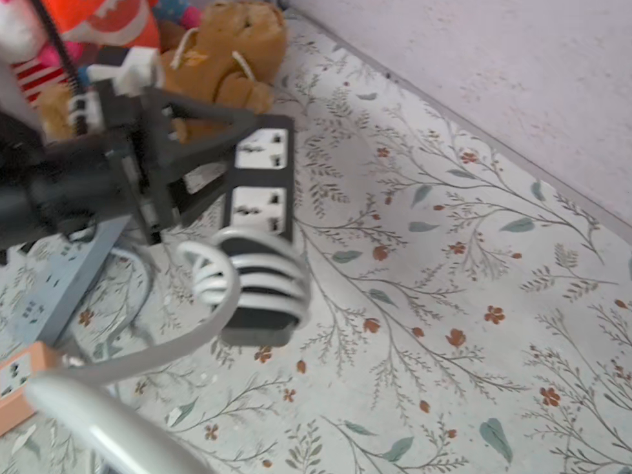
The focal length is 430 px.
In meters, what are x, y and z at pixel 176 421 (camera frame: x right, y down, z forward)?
(-0.130, 0.160, 0.383)

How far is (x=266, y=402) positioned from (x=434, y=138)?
1.092 feet

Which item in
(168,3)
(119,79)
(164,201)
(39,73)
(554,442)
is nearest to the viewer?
(164,201)

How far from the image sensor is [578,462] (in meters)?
0.327

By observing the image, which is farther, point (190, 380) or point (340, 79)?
point (340, 79)

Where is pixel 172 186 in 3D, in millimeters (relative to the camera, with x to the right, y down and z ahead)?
(-101, -32, 301)

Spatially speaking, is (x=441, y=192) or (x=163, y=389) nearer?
(x=163, y=389)

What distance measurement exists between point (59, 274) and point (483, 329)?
1.411 ft

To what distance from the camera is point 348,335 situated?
1.330 ft

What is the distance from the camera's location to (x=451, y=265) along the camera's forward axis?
1.408ft

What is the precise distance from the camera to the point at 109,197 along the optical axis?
0.911 ft

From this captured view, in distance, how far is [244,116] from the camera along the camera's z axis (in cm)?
30.7

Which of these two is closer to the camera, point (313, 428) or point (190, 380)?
point (313, 428)

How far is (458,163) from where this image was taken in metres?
0.495

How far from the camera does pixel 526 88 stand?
18.56 inches

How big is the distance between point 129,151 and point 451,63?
1.343 feet

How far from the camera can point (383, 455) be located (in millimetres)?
346

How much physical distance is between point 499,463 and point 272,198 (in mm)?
257

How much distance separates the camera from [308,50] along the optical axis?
64.1 centimetres

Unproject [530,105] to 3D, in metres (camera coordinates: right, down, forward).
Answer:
(0.223, -0.126, 0.479)

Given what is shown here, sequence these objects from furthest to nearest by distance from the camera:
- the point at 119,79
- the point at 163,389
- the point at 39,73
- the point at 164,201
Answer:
the point at 39,73
the point at 163,389
the point at 119,79
the point at 164,201

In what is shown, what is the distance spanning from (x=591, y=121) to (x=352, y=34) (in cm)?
33.8

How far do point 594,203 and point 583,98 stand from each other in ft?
0.337
